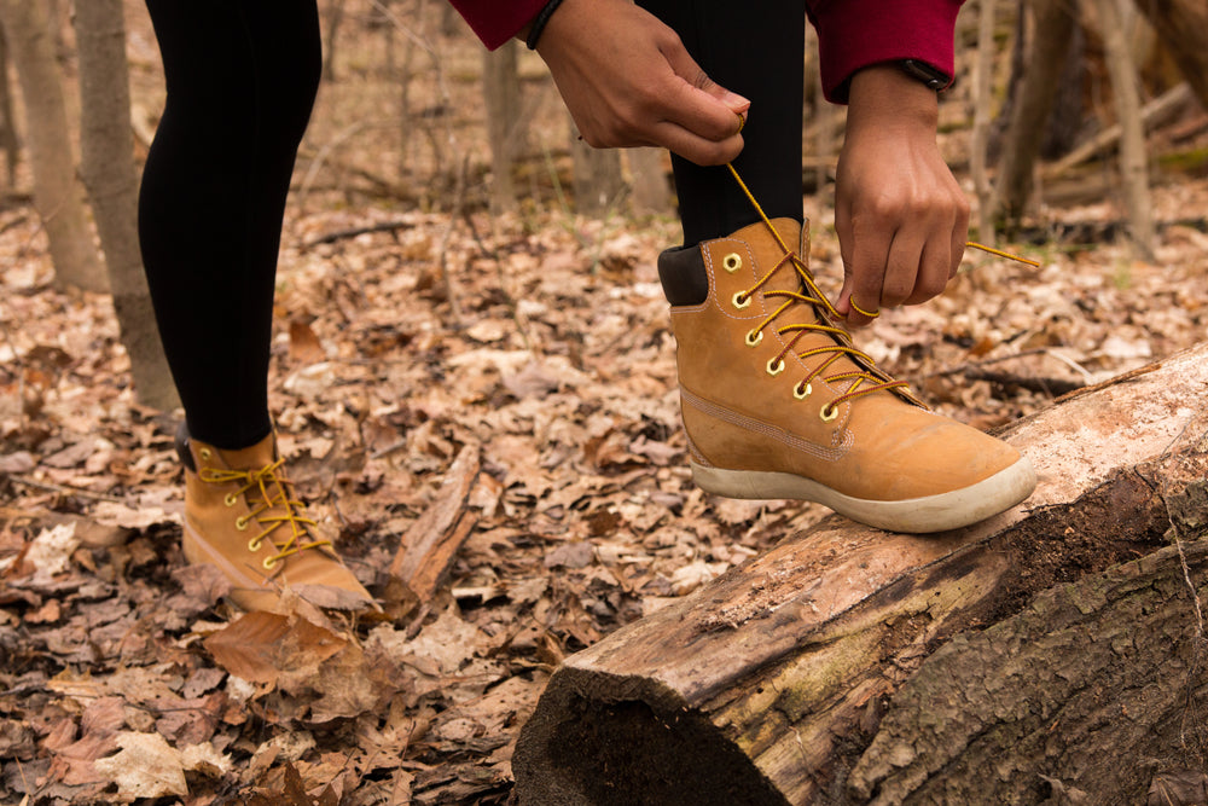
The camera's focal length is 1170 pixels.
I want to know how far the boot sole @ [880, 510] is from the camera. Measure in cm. Approx. 89.8 centimeters.
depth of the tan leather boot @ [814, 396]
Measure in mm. Approx. 946 millimeters.
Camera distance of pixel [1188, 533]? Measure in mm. Approx. 864 millimeters.
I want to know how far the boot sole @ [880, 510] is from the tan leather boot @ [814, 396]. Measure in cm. Approx. 10.8 centimeters.
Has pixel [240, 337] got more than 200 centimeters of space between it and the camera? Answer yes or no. No.
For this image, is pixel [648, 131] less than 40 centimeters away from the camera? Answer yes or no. No.
